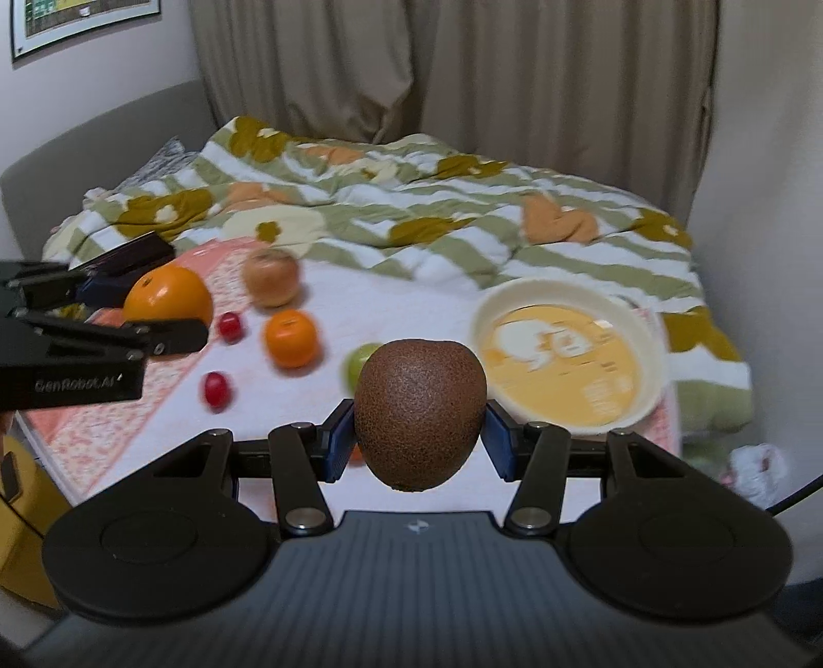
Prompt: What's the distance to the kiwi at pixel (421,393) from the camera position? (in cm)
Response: 11.8 cm.

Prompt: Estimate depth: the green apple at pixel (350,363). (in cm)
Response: 30.8 cm.

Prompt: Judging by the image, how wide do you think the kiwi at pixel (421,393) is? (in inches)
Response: 1.7 in.

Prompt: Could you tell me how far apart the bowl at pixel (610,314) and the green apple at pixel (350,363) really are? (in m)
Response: 0.277 m.

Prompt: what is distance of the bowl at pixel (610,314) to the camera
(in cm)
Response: 38.1 cm.

